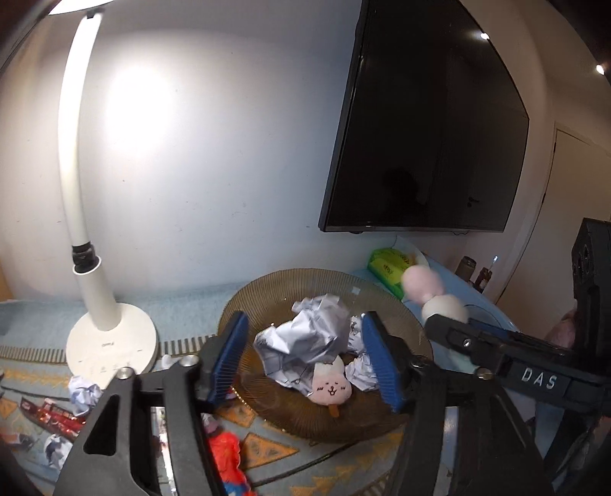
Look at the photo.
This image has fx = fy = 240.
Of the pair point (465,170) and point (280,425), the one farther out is point (465,170).
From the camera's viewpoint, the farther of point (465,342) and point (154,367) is point (154,367).
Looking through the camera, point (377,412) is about 8.4 in away.
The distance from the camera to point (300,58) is 10.1 in.
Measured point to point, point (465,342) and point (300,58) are 15.3 in apart.
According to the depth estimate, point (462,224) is 18.8 in from the camera.
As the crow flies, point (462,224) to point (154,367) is 26.4 in.
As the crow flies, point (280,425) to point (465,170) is 20.8 in.
